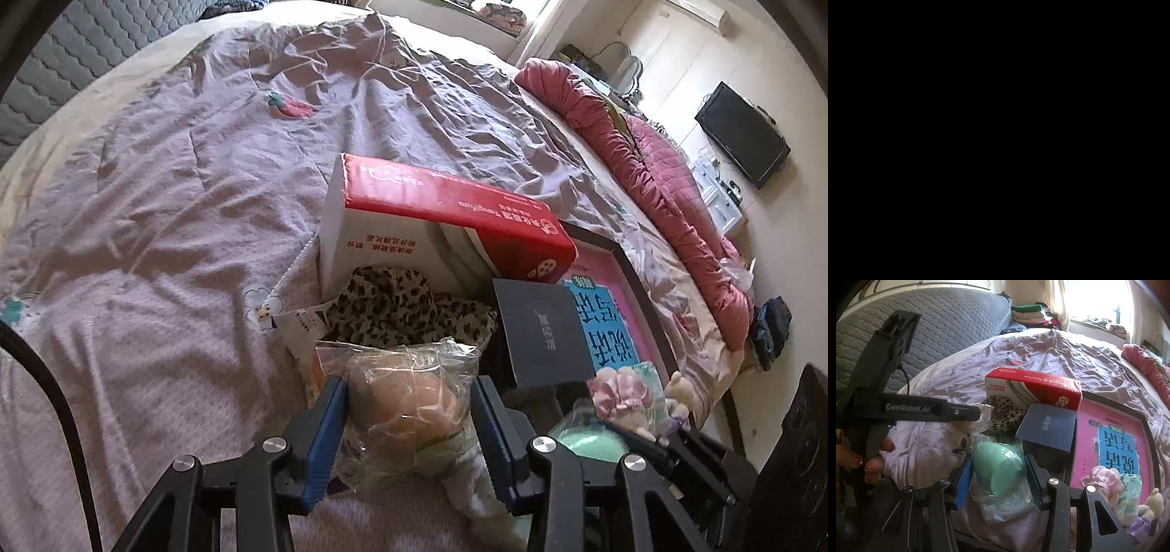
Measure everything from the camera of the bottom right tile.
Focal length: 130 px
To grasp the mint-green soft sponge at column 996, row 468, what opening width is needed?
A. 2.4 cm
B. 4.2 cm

B

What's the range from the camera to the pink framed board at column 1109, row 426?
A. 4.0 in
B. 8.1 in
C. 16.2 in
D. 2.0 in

B

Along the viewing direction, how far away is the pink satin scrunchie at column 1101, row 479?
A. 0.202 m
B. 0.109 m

B

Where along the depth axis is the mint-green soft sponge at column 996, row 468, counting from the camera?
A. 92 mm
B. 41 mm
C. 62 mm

A

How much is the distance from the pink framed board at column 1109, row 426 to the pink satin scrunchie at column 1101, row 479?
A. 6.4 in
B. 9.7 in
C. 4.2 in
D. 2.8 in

A

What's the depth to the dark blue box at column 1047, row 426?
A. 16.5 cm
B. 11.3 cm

A

